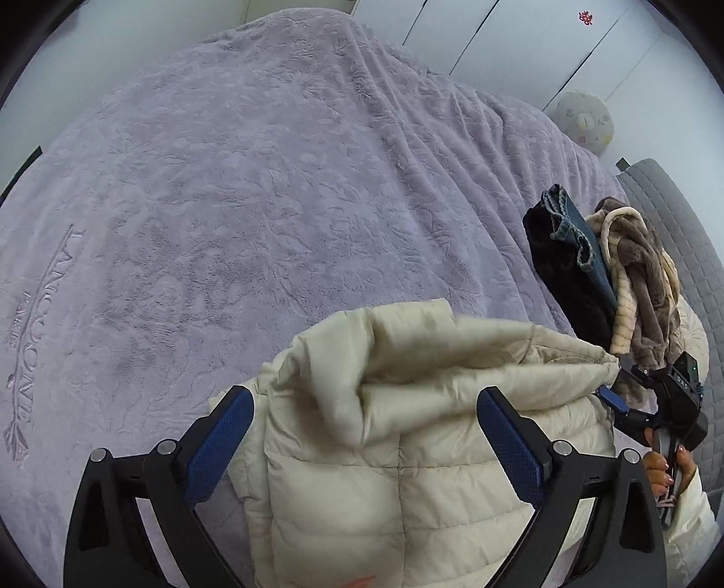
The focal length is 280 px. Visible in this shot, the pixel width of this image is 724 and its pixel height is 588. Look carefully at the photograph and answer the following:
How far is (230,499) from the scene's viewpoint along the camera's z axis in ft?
0.46

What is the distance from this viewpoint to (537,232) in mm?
398

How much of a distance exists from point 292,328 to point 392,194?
0.705 feet

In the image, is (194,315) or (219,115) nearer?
(194,315)

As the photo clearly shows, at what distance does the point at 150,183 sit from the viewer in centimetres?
19.6

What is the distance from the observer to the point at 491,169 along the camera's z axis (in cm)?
50.2

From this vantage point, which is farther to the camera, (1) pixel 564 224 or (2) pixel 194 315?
(1) pixel 564 224

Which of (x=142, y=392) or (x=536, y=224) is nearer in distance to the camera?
(x=142, y=392)

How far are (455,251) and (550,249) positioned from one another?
0.20 meters

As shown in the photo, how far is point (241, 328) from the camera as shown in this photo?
0.20 metres

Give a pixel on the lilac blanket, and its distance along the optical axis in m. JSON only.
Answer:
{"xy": [226, 204], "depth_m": 0.228}

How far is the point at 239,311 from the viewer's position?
19.9 cm

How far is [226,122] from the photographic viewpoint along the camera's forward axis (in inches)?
10.47

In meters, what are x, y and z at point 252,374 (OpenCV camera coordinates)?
(-0.080, 0.049, 0.186)

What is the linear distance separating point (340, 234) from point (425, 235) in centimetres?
10.4

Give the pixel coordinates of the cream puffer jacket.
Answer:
(407, 452)

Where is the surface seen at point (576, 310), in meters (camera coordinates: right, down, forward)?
(0.341, 0.007, 0.352)

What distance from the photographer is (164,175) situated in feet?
0.68

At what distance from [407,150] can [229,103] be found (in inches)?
10.98
